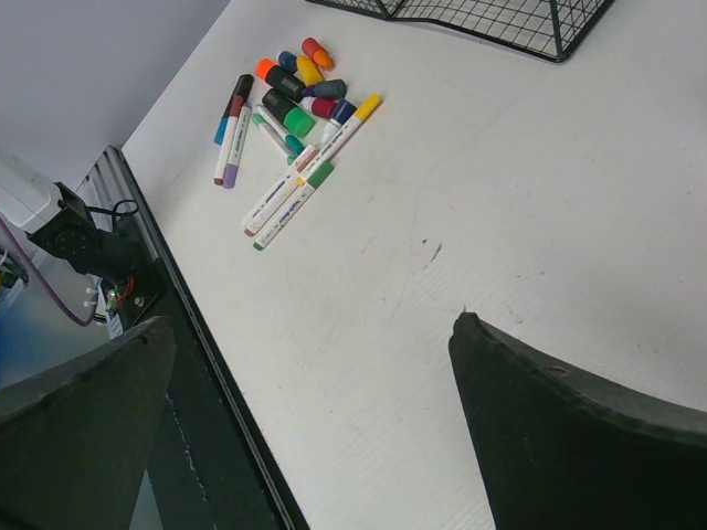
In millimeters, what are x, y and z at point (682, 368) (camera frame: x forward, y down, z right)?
(294, 61, 193)

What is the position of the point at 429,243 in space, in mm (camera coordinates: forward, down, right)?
(413, -18, 63)

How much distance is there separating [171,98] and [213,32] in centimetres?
12.7

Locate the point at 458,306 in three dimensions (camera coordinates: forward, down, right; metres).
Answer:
(0.380, 0.032, 0.081)

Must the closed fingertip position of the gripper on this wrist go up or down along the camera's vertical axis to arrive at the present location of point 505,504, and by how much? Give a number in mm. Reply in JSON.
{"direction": "down", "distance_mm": 35}

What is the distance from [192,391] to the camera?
0.51 m

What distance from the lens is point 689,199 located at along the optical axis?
0.32 m

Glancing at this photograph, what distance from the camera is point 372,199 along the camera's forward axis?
46.3 centimetres

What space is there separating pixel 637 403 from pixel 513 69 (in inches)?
15.97

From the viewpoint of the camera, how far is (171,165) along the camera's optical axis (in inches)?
27.19

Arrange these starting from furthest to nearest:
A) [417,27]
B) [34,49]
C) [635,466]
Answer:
[34,49] → [417,27] → [635,466]

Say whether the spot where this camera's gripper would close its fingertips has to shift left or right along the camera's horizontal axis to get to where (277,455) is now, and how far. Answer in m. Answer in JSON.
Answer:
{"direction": "left", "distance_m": 0.055}

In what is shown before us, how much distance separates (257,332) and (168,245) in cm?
23.6

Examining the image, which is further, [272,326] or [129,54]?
[129,54]

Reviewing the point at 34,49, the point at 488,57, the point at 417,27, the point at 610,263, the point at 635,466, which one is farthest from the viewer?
the point at 34,49

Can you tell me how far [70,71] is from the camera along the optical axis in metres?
0.74

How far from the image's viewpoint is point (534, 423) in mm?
96

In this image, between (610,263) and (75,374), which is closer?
(75,374)

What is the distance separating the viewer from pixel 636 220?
0.33 m

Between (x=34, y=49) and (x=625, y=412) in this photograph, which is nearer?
(x=625, y=412)

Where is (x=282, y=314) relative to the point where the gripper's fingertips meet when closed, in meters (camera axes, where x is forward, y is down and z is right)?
(0.327, 0.030, -0.059)

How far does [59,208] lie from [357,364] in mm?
397

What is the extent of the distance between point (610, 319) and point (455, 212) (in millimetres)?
143

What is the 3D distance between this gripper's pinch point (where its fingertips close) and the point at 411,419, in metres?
0.25

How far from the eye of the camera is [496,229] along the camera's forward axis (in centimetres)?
38.5

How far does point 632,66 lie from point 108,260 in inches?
23.52

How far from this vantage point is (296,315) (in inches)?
18.32
